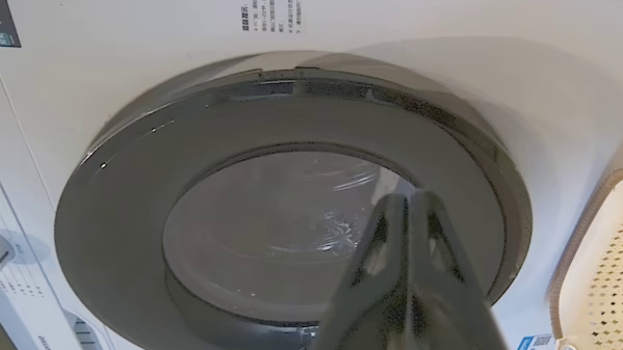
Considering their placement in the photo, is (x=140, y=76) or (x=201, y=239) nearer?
(x=140, y=76)

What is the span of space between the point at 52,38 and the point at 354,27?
8.35 inches

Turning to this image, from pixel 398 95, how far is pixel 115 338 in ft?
1.578

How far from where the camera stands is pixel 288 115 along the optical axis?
39.1cm

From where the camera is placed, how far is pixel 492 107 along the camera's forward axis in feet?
1.441

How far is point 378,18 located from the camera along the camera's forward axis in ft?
1.248

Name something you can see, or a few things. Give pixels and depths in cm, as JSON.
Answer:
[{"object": "door", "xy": [115, 215], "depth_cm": 47.5}]

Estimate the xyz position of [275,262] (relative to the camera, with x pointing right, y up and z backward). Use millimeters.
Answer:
(-40, -99, -599)

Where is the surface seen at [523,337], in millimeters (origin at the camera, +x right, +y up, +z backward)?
(308, -242, -714)

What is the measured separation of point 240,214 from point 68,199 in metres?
0.155

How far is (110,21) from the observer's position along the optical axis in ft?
1.239

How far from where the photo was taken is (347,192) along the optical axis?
52.3 cm

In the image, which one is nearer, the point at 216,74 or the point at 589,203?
the point at 216,74

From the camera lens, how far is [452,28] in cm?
38.6

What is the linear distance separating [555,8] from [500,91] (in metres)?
0.086

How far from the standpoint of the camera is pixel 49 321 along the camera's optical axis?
63.8 centimetres

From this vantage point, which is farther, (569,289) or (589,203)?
(569,289)

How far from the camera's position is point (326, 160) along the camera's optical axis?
1.587 feet
